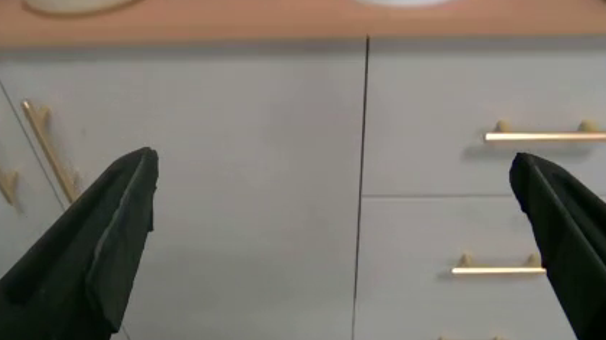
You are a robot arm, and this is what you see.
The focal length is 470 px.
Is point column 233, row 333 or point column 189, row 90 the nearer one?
Point column 189, row 90
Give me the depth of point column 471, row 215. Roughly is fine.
0.59 metres
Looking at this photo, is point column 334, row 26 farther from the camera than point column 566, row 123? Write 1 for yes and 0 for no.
0
